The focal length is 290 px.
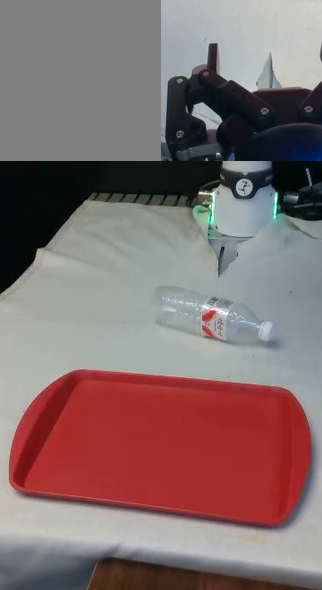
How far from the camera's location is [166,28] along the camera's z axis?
2.097 ft

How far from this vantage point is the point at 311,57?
0.711 metres

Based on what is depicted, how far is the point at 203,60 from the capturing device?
0.710 m

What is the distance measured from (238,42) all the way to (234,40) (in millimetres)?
11

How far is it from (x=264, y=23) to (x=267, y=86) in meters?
0.203

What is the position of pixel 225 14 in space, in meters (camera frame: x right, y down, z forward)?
(-0.034, -0.138, 0.617)

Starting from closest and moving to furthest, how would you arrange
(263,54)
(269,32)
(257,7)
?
(257,7)
(269,32)
(263,54)

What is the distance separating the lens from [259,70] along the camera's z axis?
2.413 feet

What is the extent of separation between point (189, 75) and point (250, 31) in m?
0.206

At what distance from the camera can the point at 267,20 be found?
2.065ft

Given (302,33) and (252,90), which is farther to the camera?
(252,90)

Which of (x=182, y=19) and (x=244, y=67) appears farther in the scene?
(x=244, y=67)

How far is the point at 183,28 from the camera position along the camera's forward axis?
63.9cm

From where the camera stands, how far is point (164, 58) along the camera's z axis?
702mm

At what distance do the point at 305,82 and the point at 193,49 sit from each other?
304 mm

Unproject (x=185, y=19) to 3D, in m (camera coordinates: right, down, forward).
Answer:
(-0.119, -0.129, 0.623)

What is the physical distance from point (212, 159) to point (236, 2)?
0.588 metres

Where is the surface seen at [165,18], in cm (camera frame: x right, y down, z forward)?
(-16.1, -13.0, 62.2)

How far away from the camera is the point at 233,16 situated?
620mm

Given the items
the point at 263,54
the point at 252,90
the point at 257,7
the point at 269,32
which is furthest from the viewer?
the point at 252,90

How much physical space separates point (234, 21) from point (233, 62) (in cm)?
11.7

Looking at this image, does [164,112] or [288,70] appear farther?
[164,112]

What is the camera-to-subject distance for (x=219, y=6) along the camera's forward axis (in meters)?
0.603
